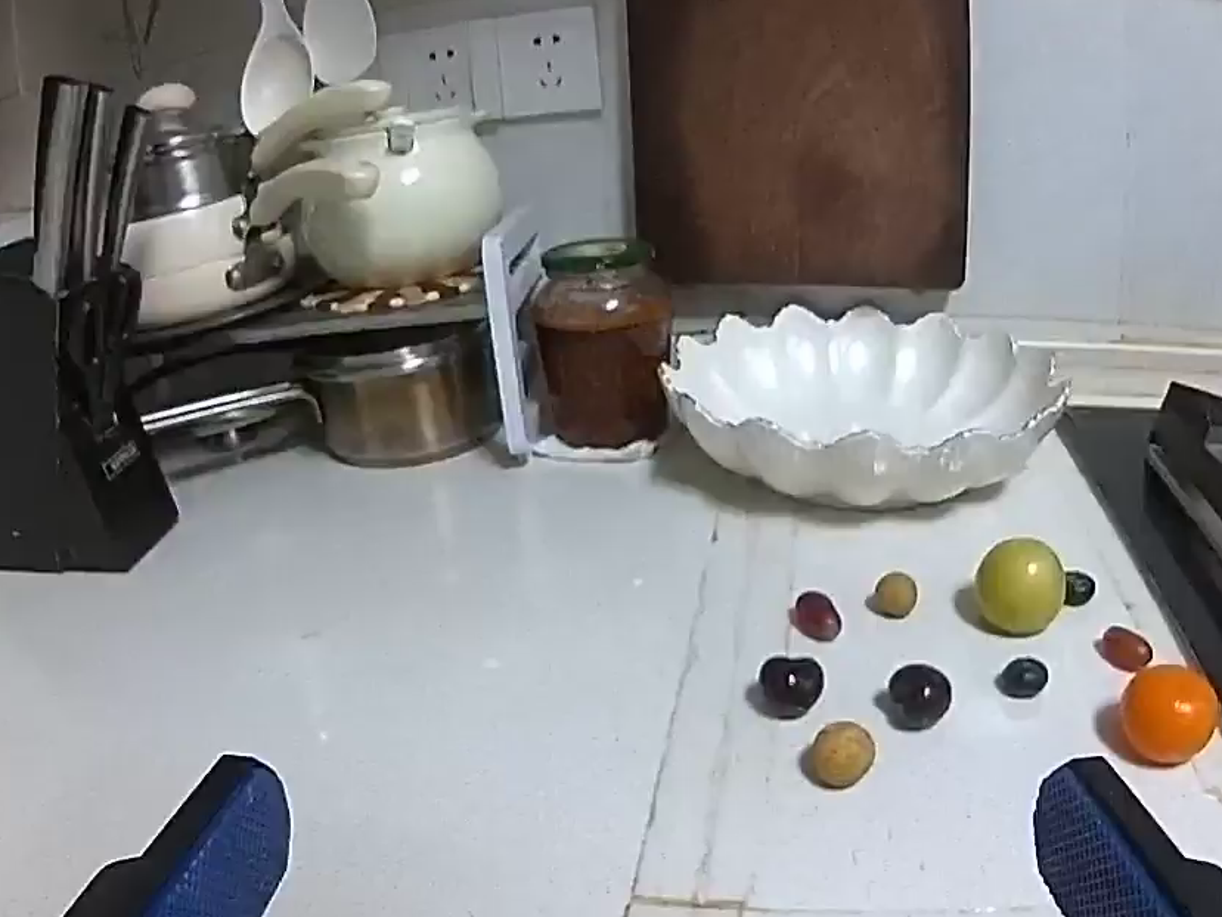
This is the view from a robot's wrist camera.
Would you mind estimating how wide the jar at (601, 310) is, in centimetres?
The physical width of the jar at (601, 310) comes out to 9.4 centimetres.
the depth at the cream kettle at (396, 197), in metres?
From where the picture was taken, the cream kettle at (396, 197) is about 0.601 metres away.
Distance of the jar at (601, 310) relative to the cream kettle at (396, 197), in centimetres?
The 3D distance between the cream kettle at (396, 197) and the jar at (601, 310) comes to 17.0 centimetres.
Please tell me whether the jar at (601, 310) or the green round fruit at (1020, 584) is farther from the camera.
Of the jar at (601, 310) and the green round fruit at (1020, 584), the one farther from the camera is the jar.
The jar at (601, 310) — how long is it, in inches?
In the real world, the longest dimension of the jar at (601, 310) is about 5.9 inches.
